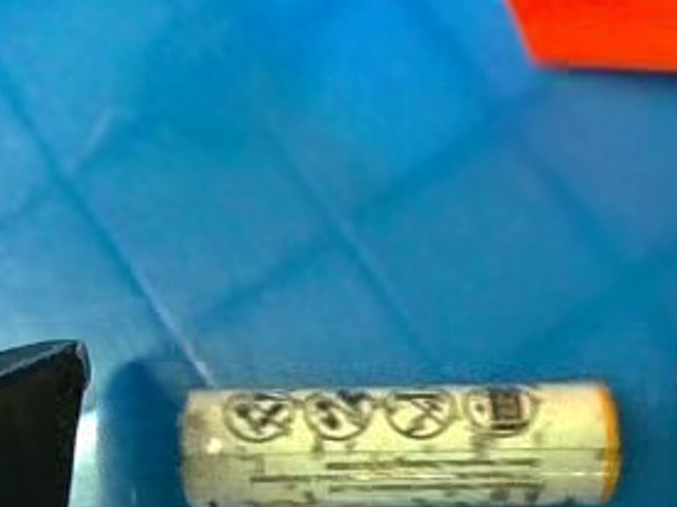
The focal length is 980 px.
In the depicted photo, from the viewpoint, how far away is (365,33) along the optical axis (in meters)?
0.13

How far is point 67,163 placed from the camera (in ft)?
0.41

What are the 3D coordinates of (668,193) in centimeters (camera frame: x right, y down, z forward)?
(4.0, -0.7, 12.0)

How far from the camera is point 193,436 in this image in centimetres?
10.6

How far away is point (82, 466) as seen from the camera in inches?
4.46

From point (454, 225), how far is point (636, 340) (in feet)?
0.08

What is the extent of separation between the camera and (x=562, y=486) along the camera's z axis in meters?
0.10

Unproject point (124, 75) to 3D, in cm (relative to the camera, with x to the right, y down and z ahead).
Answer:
(-2.8, -2.3, 12.8)

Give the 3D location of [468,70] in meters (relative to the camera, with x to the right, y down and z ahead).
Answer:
(0.016, -0.023, 0.126)

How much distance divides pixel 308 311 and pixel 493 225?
25 millimetres

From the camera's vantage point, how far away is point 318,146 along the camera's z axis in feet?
0.41

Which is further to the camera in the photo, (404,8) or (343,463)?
(404,8)

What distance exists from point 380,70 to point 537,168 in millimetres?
24

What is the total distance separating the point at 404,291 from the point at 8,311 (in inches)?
1.93

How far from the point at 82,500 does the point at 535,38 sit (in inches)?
3.00

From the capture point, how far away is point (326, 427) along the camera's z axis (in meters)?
0.10

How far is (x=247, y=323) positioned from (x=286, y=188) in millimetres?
18

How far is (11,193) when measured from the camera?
124mm

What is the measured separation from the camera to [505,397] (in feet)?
0.34
